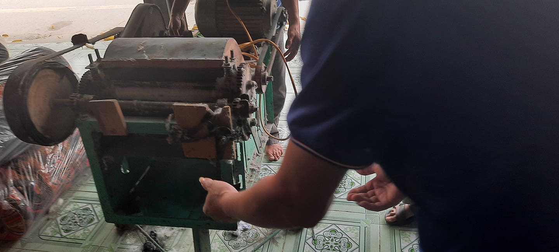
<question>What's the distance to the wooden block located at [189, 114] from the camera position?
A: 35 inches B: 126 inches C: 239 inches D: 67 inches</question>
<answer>D</answer>
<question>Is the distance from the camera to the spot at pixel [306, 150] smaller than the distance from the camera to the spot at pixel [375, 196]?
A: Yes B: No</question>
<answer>A</answer>
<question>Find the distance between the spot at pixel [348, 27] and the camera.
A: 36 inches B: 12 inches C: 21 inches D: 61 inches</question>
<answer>A</answer>
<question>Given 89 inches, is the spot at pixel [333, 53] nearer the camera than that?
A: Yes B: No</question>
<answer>A</answer>
